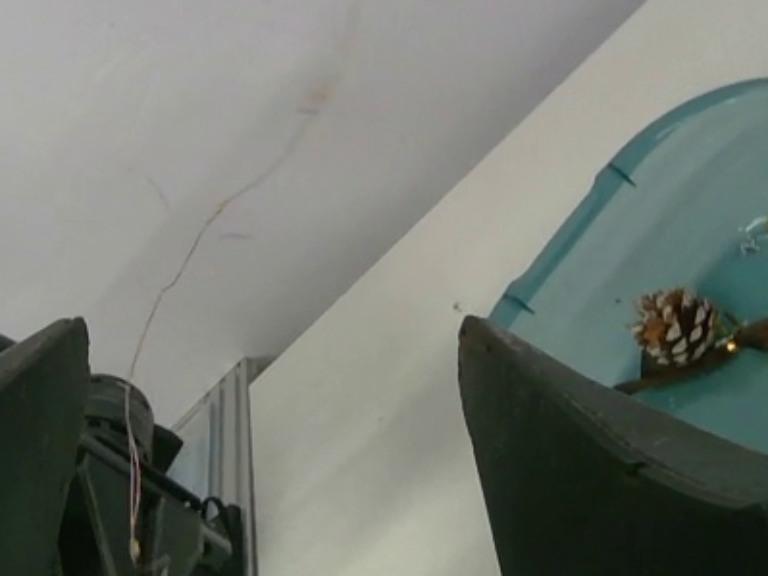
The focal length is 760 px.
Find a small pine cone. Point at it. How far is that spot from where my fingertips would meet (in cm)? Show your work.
Where the fingertips would meet: at (271, 328), depth ≈ 14.9 cm
Small pine cone: at (678, 324), depth ≈ 40.8 cm
Ahead = object depth − fingertip depth = 40.8 − 14.9 = 25.9 cm
Right of the fingertips ≈ 22.0 cm
Down from the fingertips ≈ 2.8 cm
Total distance = √(ahead² + right² + down²) = √(25.9² + 22.0² + 2.8²) = 34.1 cm
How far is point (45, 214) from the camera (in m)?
0.800
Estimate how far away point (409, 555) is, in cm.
51.9
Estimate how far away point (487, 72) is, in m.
0.737
